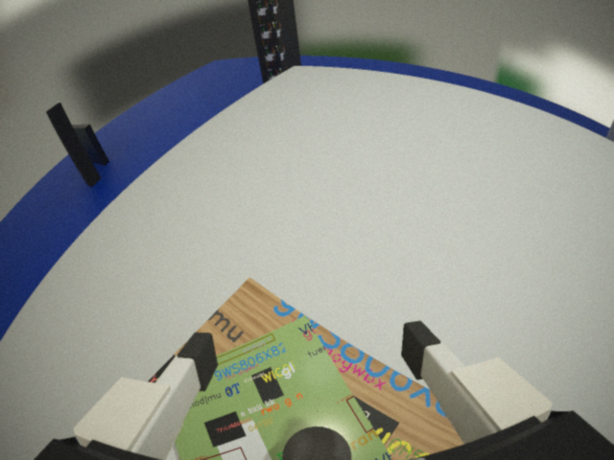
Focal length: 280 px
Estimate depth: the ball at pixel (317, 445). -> ~4.6 inches
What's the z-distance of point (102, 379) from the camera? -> ~7.4 inches
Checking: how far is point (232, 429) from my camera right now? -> ~6.1 inches
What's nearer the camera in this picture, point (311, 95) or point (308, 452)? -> Point (308, 452)
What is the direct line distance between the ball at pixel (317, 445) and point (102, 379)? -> ~8.3 inches
